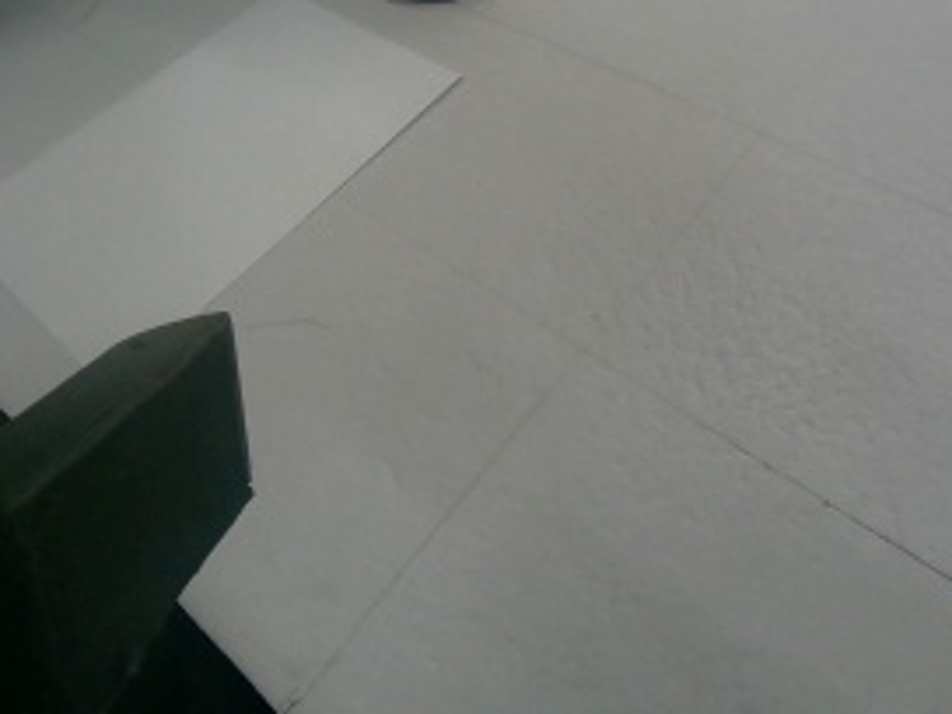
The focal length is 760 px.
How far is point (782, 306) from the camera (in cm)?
20.1
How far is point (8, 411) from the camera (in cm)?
21.1
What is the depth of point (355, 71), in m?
0.272
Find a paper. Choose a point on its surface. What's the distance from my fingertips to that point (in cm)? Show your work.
Where the fingertips would meet: at (604, 337), depth ≈ 11.2 cm
Paper: at (155, 201), depth ≈ 24.9 cm
Ahead = object depth − fingertip depth = 24.9 − 11.2 = 13.7 cm
Right of the fingertips ≈ -13.6 cm
Down from the fingertips ≈ -3.7 cm
Distance = √(ahead² + right² + down²) = √(13.7² + (-13.6)² + (-3.7)²) = 19.7 cm
